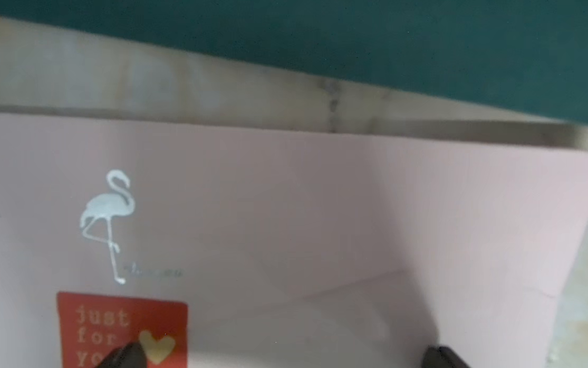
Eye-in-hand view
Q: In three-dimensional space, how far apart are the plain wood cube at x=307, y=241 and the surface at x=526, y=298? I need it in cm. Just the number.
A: Not in this picture
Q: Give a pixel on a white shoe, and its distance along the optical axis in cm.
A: Not found
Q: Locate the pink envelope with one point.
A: x=291, y=230
